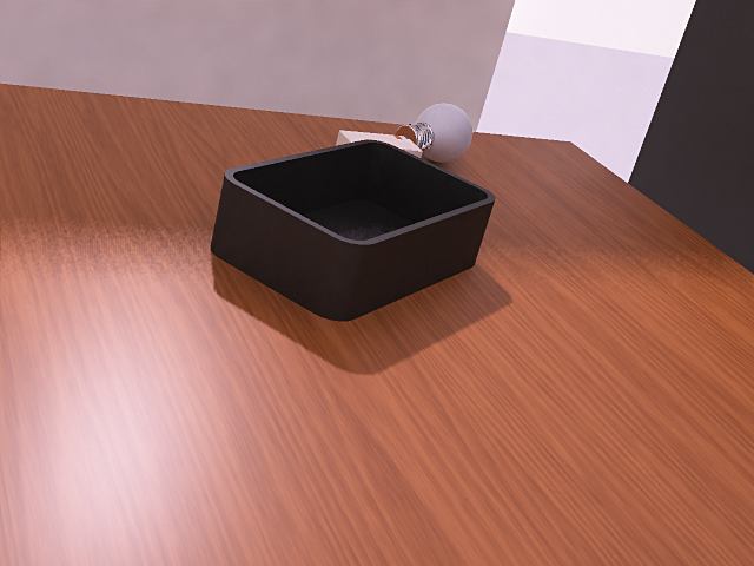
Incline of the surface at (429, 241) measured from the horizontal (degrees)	90
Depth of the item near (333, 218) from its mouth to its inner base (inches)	2
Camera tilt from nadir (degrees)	65
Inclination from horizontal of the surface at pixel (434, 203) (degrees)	90
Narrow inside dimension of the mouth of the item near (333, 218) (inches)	4
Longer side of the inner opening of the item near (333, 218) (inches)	7
